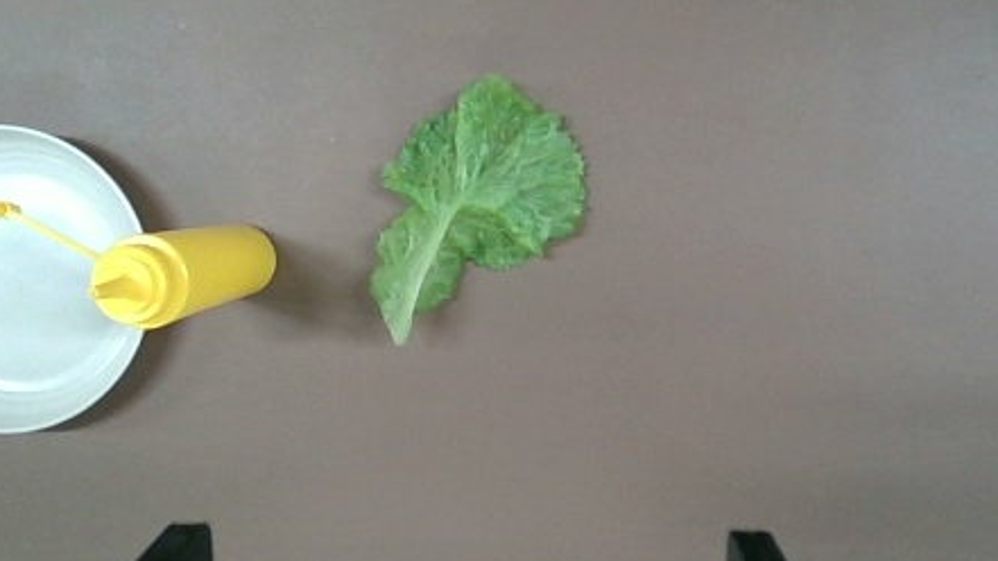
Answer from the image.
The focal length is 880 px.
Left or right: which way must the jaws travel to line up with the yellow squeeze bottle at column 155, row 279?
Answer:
left
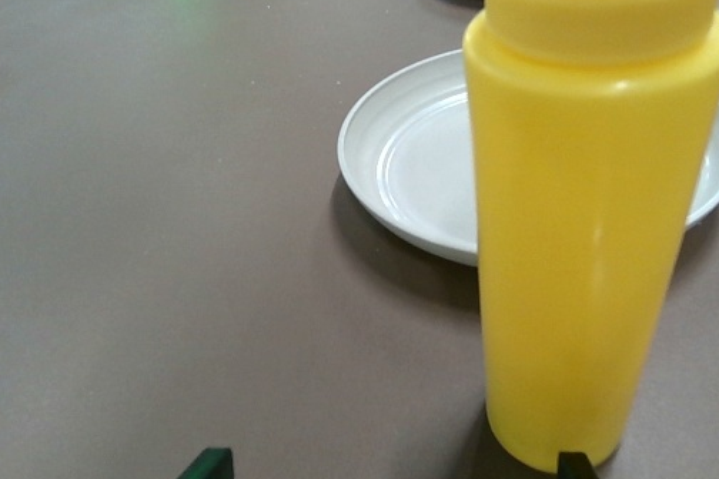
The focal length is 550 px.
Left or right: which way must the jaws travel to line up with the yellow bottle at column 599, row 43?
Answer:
right
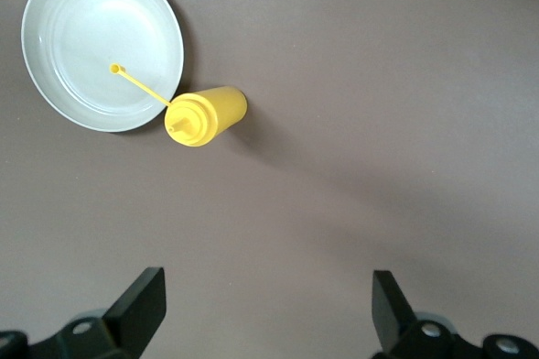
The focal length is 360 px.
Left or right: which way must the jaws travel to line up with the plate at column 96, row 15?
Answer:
left
